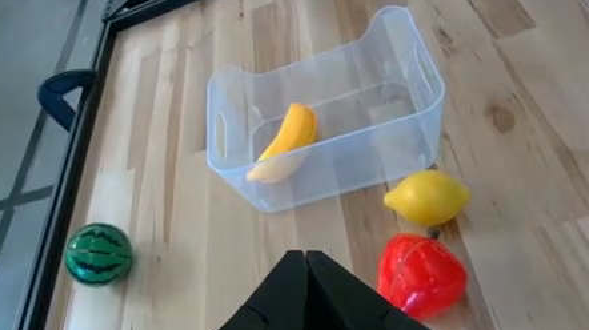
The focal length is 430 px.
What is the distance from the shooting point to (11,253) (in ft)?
6.127

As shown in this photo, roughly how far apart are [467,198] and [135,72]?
503 millimetres

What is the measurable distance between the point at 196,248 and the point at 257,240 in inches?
2.56

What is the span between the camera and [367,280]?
341 mm

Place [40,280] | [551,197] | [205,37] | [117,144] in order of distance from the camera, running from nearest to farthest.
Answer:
[551,197], [40,280], [117,144], [205,37]

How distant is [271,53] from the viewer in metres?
0.557

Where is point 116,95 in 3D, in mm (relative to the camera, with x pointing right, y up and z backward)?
(-258, 101, -622)

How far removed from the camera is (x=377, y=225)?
367mm

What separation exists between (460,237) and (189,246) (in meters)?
0.246

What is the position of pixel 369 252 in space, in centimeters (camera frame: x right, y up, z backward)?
(6.2, -7.2, -35.5)

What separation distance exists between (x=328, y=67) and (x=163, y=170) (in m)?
0.222

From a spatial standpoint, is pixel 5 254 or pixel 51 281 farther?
pixel 5 254

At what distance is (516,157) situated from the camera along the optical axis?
1.197ft

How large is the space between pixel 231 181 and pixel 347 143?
0.335 feet

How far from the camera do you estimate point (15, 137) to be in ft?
8.020

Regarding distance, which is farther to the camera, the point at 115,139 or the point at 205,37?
the point at 205,37

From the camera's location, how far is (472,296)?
0.310m

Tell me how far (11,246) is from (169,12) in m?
1.734

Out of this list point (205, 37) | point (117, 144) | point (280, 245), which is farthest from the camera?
point (205, 37)

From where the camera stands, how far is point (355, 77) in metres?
0.484

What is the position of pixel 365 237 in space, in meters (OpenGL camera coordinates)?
(0.060, -0.062, -0.363)

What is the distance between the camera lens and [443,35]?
479 millimetres
